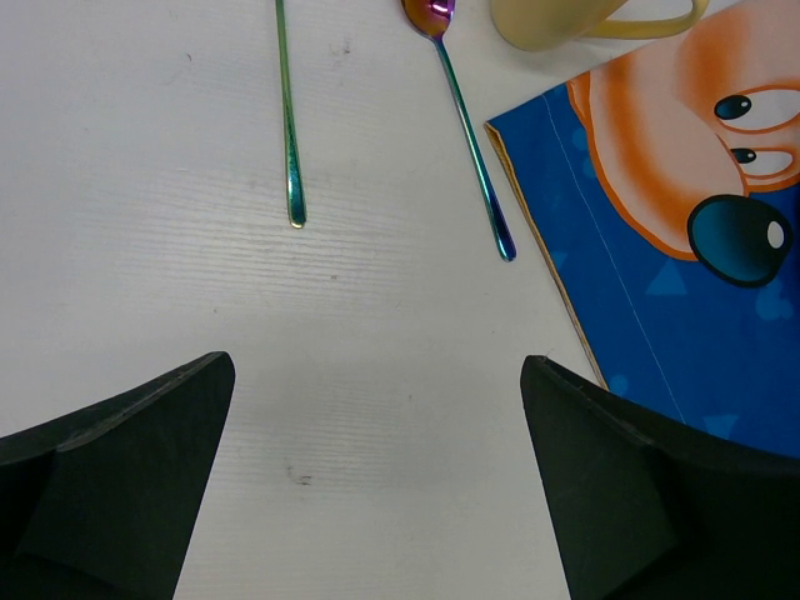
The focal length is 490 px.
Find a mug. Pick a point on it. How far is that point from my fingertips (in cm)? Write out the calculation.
Where the fingertips would meet: at (377, 363), depth ≈ 14.9 cm
Mug: at (529, 24), depth ≈ 29.9 cm
Forward = object depth − fingertip depth = 29.9 − 14.9 = 15.0 cm
Right of the fingertips ≈ 8.9 cm
Down from the fingertips ≈ -19.2 cm
Distance = √(forward² + right² + down²) = √(15.0² + 8.9² + (-19.2)²) = 25.9 cm
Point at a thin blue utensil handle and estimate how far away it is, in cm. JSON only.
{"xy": [504, 240], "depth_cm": 33.0}
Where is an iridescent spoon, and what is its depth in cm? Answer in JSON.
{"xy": [434, 19], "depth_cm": 30.8}
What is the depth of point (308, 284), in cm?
30.6
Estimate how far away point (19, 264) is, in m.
0.28
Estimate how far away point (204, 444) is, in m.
0.13
